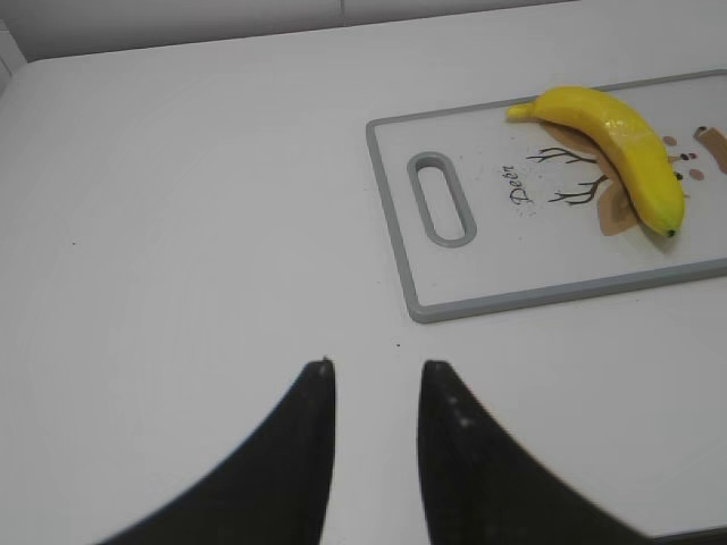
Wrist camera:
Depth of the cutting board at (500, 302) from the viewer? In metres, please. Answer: About 0.394 metres.
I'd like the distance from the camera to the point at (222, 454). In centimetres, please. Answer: About 34.6 centimetres.
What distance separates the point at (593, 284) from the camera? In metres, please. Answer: About 0.399 metres.
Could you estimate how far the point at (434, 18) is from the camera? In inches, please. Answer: About 25.8 inches.
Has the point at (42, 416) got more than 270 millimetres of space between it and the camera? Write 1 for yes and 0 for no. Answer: 1
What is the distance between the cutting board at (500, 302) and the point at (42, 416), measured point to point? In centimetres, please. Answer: About 31.7 centimetres.
